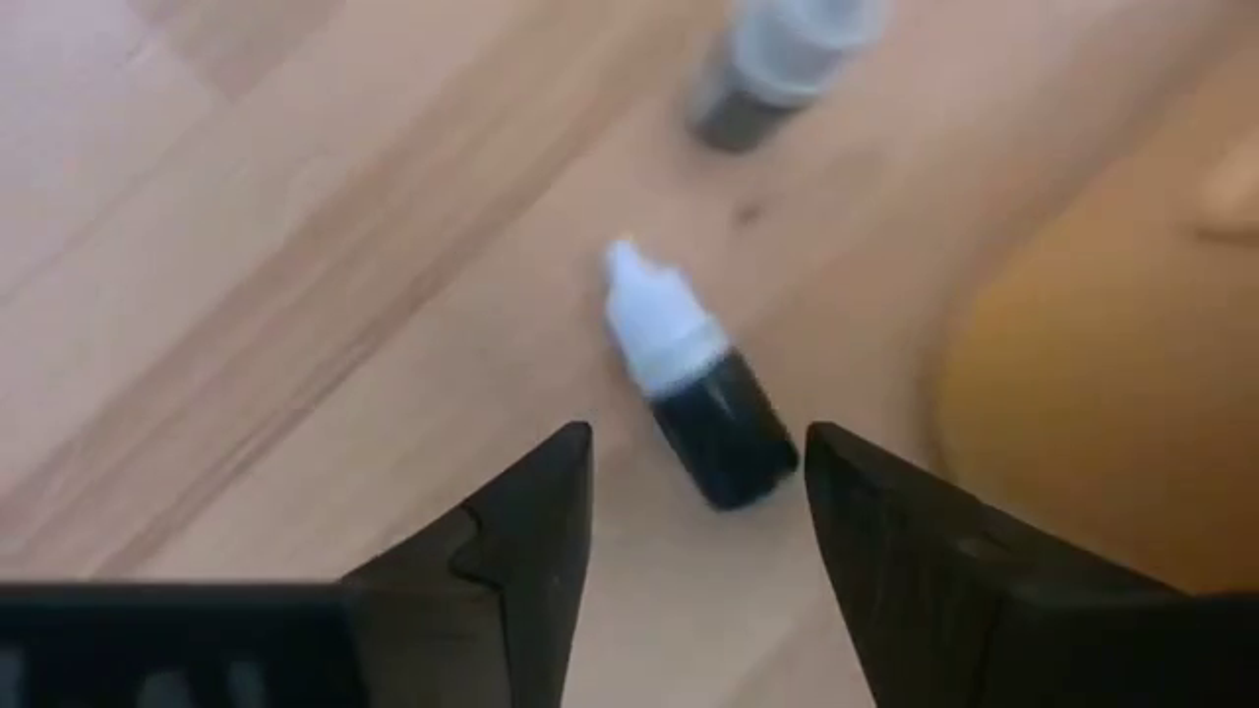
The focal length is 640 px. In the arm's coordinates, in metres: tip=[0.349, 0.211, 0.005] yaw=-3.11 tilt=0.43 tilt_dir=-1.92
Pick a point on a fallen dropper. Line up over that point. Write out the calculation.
Fallen dropper: at (693, 404)
Where the gripper would land: (688, 460)
Error right in the picture ≈ -0.001 m
Error up in the picture ≈ 0.010 m
Picture right, in the arm's axes = (cos(yaw), sin(yaw)) = (cos(-3.11), sin(-3.11)) = (-1.000, -0.032)
Picture up, in the arm's axes = (-sin(yaw), cos(yaw)) = (0.032, -1.000)
Move = error right × picture right + error up × picture up = -0.001 × (-1.000, -0.032) + 0.010 × (0.032, -1.000) = (0.001, -0.010) m
Target = tip + move = (0.349, 0.211) + (0.001, -0.010) = (0.350, 0.201) m
Length of the move = √(0.001² + (-0.010)²) = 0.010 m
Lined up before moving (within 0.02 m)? 0.010 < 0.02, so yes
